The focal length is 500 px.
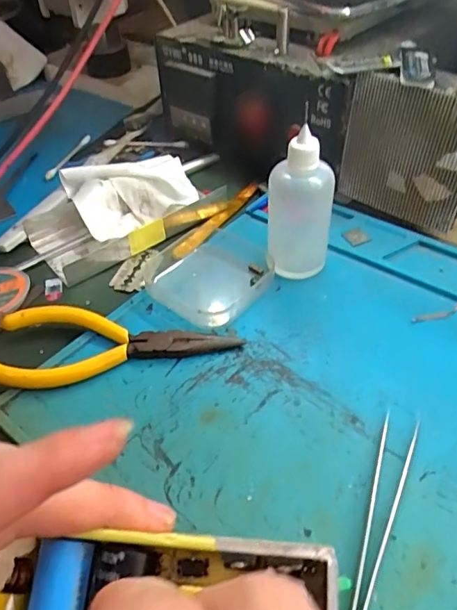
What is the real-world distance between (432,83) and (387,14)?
0.102 m

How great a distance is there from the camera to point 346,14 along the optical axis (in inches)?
12.00

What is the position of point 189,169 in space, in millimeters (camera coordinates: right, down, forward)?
(-30, -105, 398)

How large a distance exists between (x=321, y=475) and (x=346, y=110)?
0.213 metres

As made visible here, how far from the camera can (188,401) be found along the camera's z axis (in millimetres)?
244

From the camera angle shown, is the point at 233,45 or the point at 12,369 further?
the point at 233,45

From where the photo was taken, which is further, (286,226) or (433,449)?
(286,226)

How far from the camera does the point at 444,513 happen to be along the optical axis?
199 millimetres

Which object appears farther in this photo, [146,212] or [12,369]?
[146,212]

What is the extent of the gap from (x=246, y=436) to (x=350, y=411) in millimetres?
50

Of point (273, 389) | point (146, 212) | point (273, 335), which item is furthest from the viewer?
point (146, 212)

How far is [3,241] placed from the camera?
0.325 meters

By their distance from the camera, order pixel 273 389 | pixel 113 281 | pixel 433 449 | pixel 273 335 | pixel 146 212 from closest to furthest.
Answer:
pixel 433 449 → pixel 273 389 → pixel 273 335 → pixel 113 281 → pixel 146 212

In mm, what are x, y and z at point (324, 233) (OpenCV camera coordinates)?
(54, -40, 288)

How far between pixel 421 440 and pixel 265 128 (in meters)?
0.234

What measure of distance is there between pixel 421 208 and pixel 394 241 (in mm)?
34

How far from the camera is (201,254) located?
0.318 metres

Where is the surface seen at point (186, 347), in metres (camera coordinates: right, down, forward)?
(-0.022, 0.022, 0.261)

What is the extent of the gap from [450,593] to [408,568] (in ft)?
0.049

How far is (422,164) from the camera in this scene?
31.3 centimetres

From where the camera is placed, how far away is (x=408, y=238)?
0.321 metres

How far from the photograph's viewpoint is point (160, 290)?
0.295 m

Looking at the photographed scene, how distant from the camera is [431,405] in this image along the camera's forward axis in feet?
0.771
